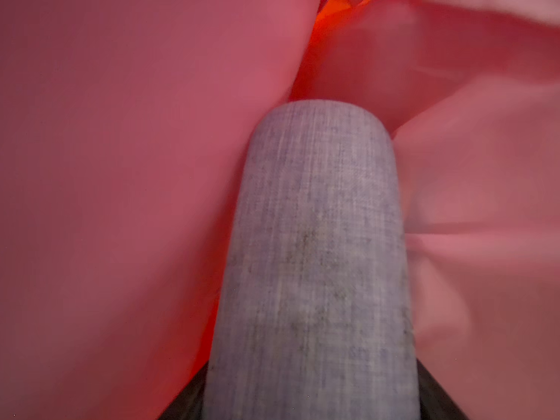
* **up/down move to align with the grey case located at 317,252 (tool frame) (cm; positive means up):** 4.8
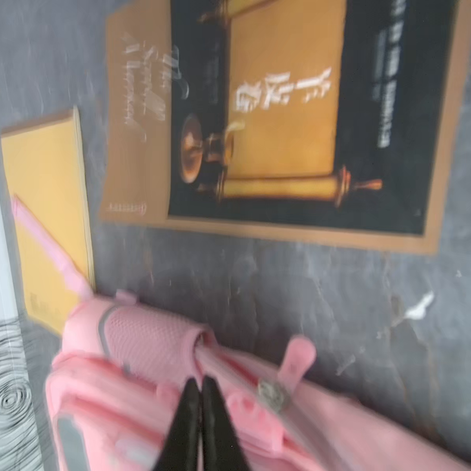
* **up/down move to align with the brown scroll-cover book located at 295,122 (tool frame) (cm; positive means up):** 7.7
